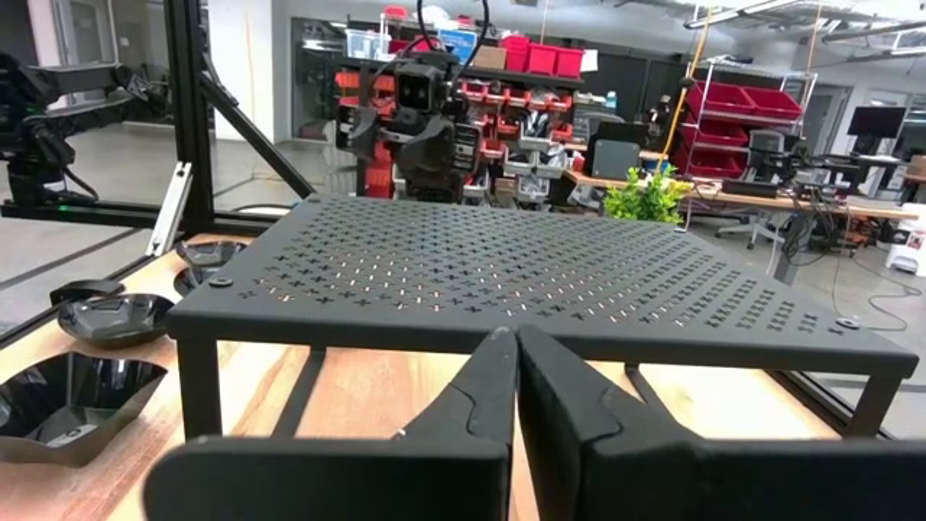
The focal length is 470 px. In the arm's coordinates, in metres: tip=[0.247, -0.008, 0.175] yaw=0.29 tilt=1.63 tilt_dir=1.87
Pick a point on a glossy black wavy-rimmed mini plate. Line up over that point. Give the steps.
Glossy black wavy-rimmed mini plate: at (78, 395)
Spot straight below the gripper: (491, 479)
Gap right in the image ≈ -0.274 m
Gap up in the image ≈ 0.189 m
Image right, in the arm's axes = (cos(yaw), sin(yaw)) = (cos(0.29), sin(0.29)) = (0.958, 0.286)
Image up, in the arm's axes = (-sin(yaw), cos(yaw)) = (-0.286, 0.958)
Move = gap right * image right + gap up * image up = -0.274 * (0.958, 0.286) + 0.189 * (-0.286, 0.958) = (-0.317, 0.103) m
Target = tip + move = (0.247, -0.008) + (-0.317, 0.103) = (-0.070, 0.095) m
Distance to move = sqrt((-0.317)^2 + 0.103^2) = 0.333 m
Lined up before moving (within 0.02 m)? 0.333 >= 0.02, so no
